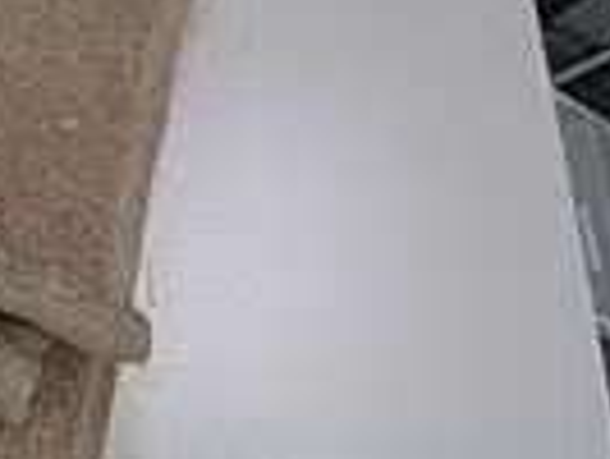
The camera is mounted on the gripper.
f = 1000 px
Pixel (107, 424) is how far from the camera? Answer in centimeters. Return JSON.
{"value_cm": 22.4}
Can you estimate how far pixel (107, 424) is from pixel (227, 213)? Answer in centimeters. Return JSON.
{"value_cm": 9.1}
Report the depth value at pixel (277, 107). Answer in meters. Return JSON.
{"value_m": 0.337}
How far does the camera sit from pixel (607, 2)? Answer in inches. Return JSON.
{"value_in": 108.4}
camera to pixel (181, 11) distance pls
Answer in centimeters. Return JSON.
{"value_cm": 29.1}
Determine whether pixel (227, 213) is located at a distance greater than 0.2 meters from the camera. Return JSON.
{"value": true}
